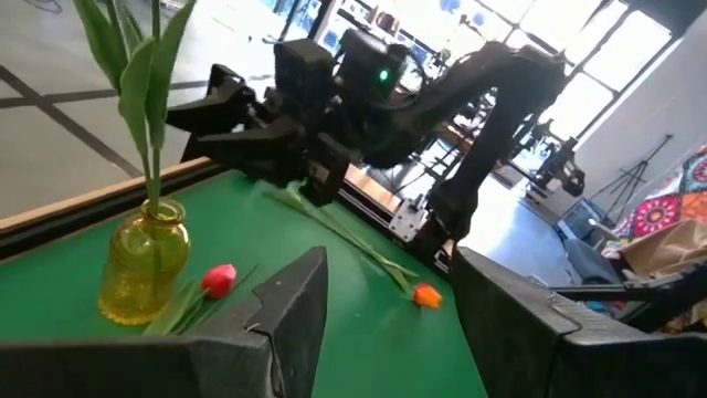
To get the yellow vase out of the picture by the longest sideways route, do I slide it left or right?
=> Right.
When packing items in order from the camera's right side to its left side, would the gripper be packed after the yellow vase?
=> No.
